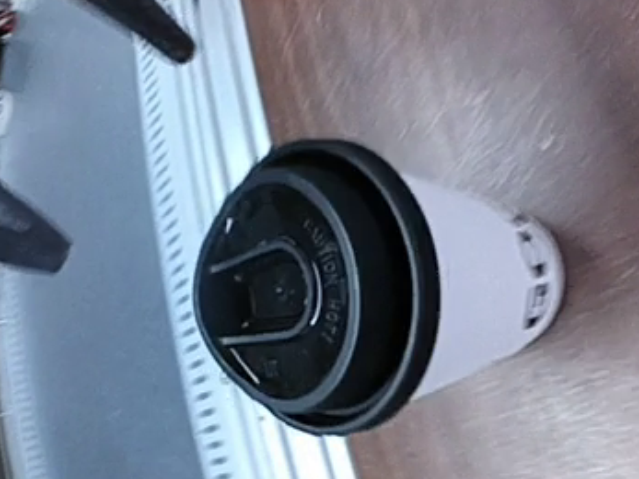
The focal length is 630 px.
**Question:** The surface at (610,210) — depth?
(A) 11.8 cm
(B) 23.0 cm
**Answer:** B

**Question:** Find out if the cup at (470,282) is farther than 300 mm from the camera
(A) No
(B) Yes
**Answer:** A

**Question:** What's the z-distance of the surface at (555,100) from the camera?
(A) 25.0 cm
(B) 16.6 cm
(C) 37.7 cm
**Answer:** A

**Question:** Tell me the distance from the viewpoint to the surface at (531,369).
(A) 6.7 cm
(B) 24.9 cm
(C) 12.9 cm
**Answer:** B

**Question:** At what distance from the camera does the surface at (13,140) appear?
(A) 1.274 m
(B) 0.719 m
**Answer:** B

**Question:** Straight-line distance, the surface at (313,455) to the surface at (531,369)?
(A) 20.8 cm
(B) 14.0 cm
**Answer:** B

